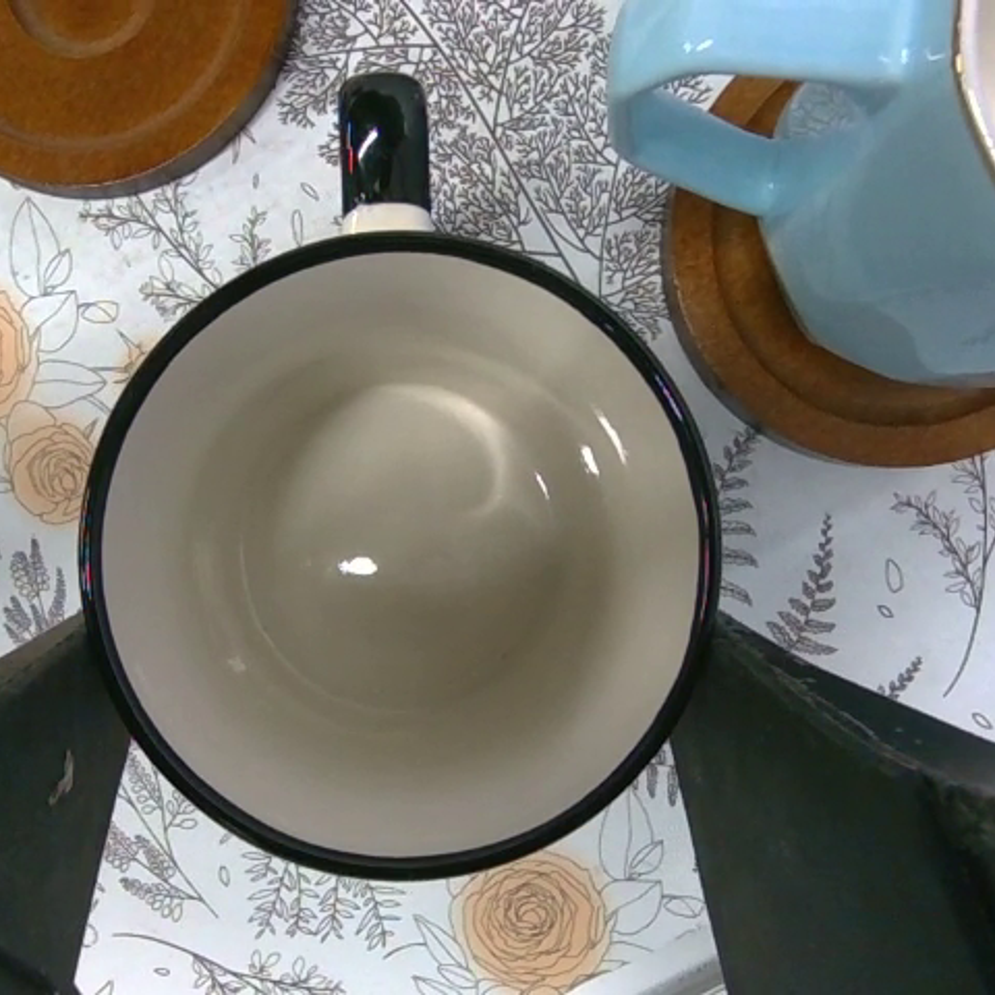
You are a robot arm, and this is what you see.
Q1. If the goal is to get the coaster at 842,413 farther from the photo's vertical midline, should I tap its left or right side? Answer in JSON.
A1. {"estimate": "left"}

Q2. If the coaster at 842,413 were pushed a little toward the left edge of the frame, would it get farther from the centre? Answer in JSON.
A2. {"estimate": "no"}

